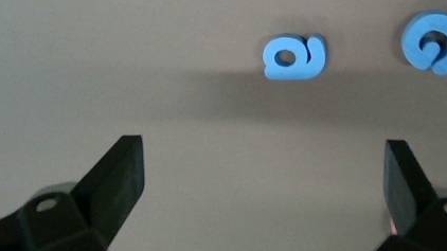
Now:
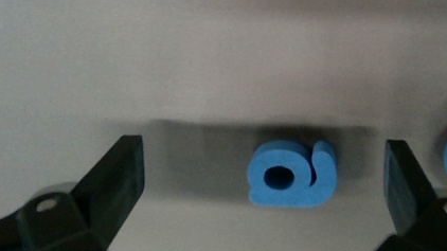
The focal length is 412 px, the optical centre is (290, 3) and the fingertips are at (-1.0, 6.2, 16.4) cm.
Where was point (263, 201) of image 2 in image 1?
[274, 75]
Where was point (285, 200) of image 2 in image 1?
[290, 73]
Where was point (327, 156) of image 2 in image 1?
[318, 41]
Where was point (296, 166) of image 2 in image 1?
[296, 49]
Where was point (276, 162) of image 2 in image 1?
[283, 46]
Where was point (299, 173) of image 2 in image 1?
[298, 54]
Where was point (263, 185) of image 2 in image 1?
[274, 64]
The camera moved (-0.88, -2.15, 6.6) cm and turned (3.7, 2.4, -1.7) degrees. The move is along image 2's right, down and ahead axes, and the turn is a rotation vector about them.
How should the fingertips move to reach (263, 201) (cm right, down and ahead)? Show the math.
In image 1: (274, 75)
Lens distortion: small
With the camera's turn undone = (274, 75) rotated by (-3.7, -2.4, 1.7) degrees = (254, 102)
Shift in y = 102 - 201 = -99 px
Pixels from centre = 102 - 3 = 99 px
Depth = (focal length * move down - pixels from centre * move ahead) / shift = (412 * (-2.15) - 99 * 6.6) / (-99) = (-885.8 - 653.4) / (-99) = -1539.2 / (-99) = 15.5 cm
Right of the camera = (x - centre x) * depth / focal length = (263 - 290) * 15.5 / 412 = -1.0 cm
Down from the camera = (y - centre y) * depth / focal length = (201 - 3) * 15.5 / 412 = 7.4 cm
Offset = (right, down, depth) - fingertips = (-1.0, 7.4, 15.5) - (-1.0, 6.2, 16.4) = (0.0, 1.2, -0.9) cm
Would the fingertips close on that exact spot? maybe
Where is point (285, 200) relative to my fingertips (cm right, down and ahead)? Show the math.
In image 1: (290, 73)
Lens distortion: small
With the camera's turn undone = (290, 73) rotated by (-3.7, -2.4, 1.7) degrees = (270, 101)
Shift in y = 101 - 200 = -99 px
Pixels from centre = 101 - 3 = 98 px
Depth = (focal length * move down - pixels from centre * move ahead) / shift = (412 * (-2.15) - 98 * 6.6) / (-99) = (-885.8 - 646.8) / (-99) = -1532.6 / (-99) = 15.5 cm
Right of the camera = (x - centre x) * depth / focal length = (285 - 290) * 15.5 / 412 = -0.2 cm
Down from the camera = (y - centre y) * depth / focal length = (200 - 3) * 15.5 / 412 = 7.4 cm
Offset = (right, down, depth) - fingertips = (-0.2, 7.4, 15.5) - (-1.0, 6.2, 16.4) = (0.8, 1.2, -0.9) cm
Would the fingertips close on that exact spot? maybe
